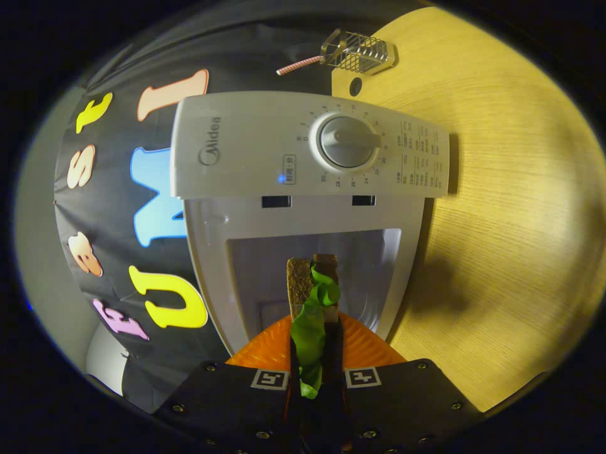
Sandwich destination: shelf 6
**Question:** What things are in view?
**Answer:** White microwave, sandwich-like item with greens, colorful letters, wire basket, wooden table

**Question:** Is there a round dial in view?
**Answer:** Yes, there is a round dial on the control panel.

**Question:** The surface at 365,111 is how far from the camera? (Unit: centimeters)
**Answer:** 12.5 cm

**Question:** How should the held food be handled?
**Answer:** Grip it gently so the layers don't get squashed or slip apart.

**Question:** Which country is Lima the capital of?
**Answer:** Peru

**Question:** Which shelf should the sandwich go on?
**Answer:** The sandwich should go on shelf 6.

